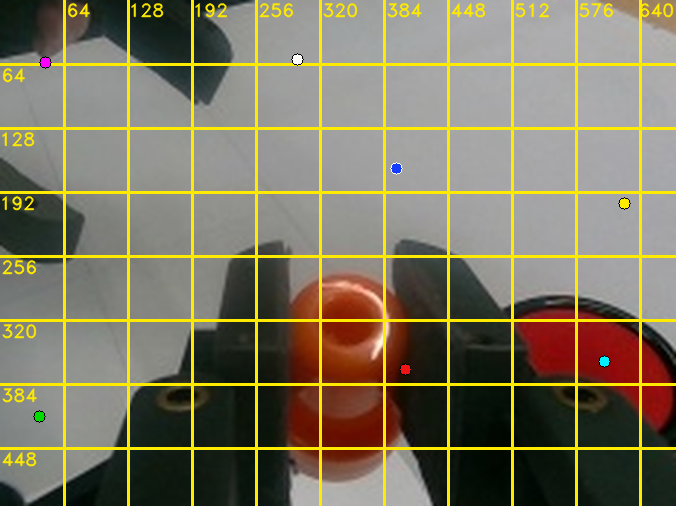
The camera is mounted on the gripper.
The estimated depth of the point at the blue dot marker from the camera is 0.323 m.
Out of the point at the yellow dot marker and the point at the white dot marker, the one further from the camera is the point at the white dot marker.
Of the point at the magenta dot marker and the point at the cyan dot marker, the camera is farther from the point at the magenta dot marker.
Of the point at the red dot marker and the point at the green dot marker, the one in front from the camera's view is the point at the red dot marker.
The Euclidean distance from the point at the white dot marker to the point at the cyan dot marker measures 0.279 m.
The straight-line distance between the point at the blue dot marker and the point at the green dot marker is 0.199 m.
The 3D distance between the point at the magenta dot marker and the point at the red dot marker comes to 0.420 m.
